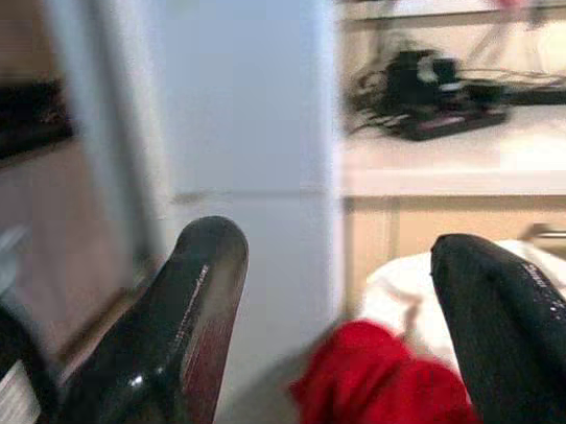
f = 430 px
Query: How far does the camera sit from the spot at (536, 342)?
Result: It's roughly 6.1 centimeters from the lens.
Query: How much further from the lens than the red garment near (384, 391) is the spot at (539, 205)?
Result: Just about 28.6 centimeters.
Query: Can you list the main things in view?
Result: Red cloth, white cloth, counter, dark equipment with cables, pale panel, gripper fingers
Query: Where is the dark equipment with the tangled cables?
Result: On top of the pale counter
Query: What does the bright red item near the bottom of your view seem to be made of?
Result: It seems to be made of soft fabric.
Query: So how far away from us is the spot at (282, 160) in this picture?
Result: It's roughly 33.5 centimeters from the lens.
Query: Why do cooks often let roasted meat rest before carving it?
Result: So it keeps more of its juices
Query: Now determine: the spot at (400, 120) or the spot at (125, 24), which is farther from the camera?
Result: The spot at (400, 120), I'd say.
